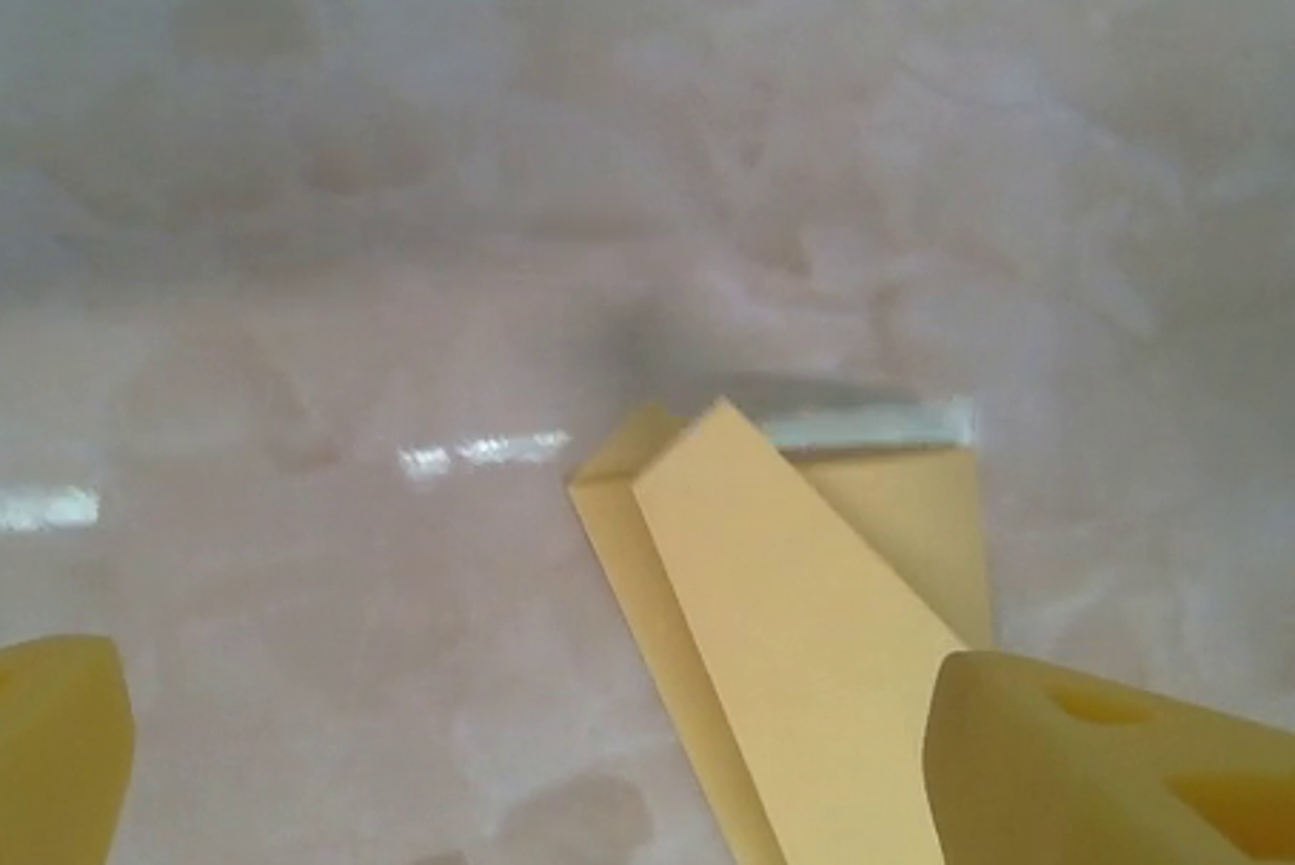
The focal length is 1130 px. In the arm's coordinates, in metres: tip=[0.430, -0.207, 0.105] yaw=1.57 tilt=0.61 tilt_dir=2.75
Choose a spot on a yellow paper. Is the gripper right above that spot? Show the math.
Yellow paper: pixel (822, 658)
Where the gripper would land: (389, 560)
Gap right in the picture ≈ 0.057 m
Gap up in the picture ≈ -0.011 m
Picture right, in the arm's axes = (cos(yaw), sin(yaw)) = (cos(1.57), sin(1.57)) = (0.001, 1.000)
Picture up, in the arm's axes = (-sin(yaw), cos(yaw)) = (-1.000, 0.001)
Move = gap right · picture right + gap up · picture up = 0.057 · (0.001, 1.000) + (-0.011) · (-1.000, 0.001) = (0.011, 0.057) m
New position = tip + move = (0.430, -0.207) + (0.011, 0.057) = (0.441, -0.150) m
Distance to move = √(0.011² + 0.057²) = 0.058 m
Lined up (within 0.02 m)? 0.058 ≥ 0.02, so no
